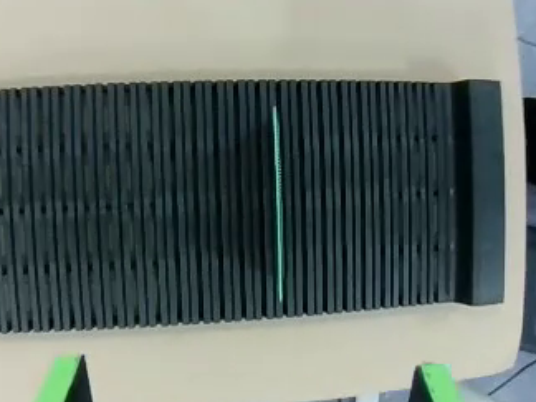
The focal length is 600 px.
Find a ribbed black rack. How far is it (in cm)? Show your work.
Position in the image: (83, 207)
Edge pixels: (180, 83), (193, 323)
Apparent span = √((193 − 180)² + (323 − 83)²) = 240 px
Physical span ≈ 17.5 cm
Distance from the camera = focal length × physical span ÷ apparent span = 600 × 17.5 ÷ 240 = 43.8 cm
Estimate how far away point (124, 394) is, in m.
0.448
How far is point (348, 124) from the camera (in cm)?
44.4
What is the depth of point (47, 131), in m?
0.409
